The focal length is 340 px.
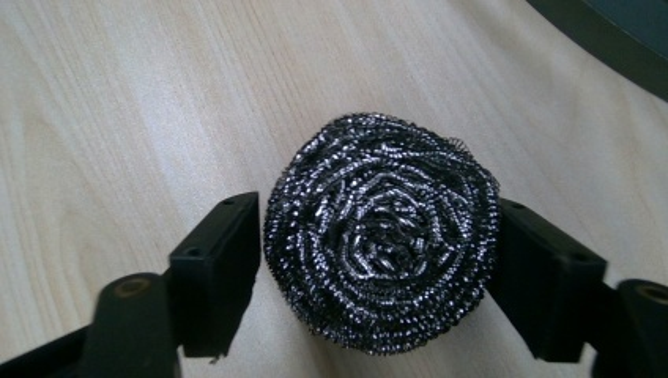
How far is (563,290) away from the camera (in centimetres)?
6.2

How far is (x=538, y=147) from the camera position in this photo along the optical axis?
4.45 inches

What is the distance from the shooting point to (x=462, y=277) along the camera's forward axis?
0.226 feet

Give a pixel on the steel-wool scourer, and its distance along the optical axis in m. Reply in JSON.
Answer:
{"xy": [383, 237], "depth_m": 0.065}

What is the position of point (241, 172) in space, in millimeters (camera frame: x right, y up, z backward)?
(-31, 6, -118)

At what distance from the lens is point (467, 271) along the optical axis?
2.72 inches

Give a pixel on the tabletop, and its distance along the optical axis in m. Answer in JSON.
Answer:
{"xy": [118, 118], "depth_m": 0.121}

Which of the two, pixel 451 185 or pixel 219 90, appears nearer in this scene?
pixel 451 185

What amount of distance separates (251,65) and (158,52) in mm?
34

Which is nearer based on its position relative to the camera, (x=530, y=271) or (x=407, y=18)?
(x=530, y=271)

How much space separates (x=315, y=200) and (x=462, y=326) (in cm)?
7.4

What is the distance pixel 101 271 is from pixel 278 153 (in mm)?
74

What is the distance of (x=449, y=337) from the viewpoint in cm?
11.1

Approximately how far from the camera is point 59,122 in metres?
0.122

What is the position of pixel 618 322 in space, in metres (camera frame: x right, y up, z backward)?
(0.047, -0.022, -0.057)

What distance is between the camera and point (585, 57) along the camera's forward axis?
11.4 cm

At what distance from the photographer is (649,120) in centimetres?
11.2

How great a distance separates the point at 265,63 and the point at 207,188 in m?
0.048
